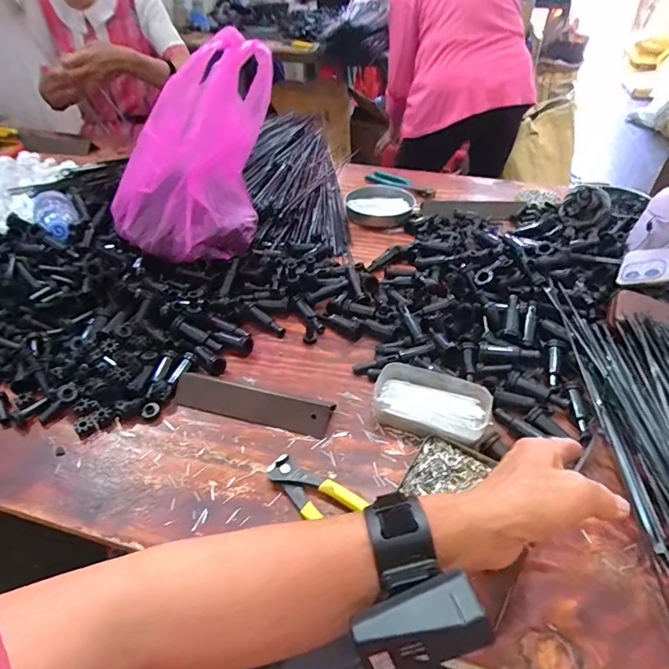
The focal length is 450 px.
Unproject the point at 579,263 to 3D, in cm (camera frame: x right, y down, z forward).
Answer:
(34.7, -10.0, 63.1)

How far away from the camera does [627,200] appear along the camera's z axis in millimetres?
834

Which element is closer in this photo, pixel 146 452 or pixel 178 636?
pixel 178 636

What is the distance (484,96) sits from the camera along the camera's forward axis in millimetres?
1226

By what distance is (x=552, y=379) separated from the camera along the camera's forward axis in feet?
1.71

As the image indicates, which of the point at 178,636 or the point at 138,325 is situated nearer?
the point at 178,636

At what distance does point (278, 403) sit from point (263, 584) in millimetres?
252

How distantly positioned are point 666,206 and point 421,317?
14.73 inches

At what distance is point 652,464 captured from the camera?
16.61 inches

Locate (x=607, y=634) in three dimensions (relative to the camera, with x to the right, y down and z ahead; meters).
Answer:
(0.211, 0.232, 0.345)

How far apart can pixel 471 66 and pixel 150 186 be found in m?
0.99

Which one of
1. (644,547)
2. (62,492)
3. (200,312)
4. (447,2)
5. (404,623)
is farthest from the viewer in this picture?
(447,2)

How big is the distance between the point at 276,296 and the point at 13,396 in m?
0.33

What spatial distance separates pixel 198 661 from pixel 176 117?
0.57 metres

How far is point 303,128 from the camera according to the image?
108.7cm

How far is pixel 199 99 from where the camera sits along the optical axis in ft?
1.81

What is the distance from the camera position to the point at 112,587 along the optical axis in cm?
23.6

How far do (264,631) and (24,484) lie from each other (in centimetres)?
32.0

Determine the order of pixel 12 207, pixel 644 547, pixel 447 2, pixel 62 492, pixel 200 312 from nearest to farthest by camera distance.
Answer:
1. pixel 644 547
2. pixel 62 492
3. pixel 200 312
4. pixel 12 207
5. pixel 447 2

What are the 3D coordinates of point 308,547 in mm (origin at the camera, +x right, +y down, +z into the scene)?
(-15, 124, 259)

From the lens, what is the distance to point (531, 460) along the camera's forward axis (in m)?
0.30

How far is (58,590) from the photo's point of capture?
0.755ft

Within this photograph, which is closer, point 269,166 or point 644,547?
point 644,547
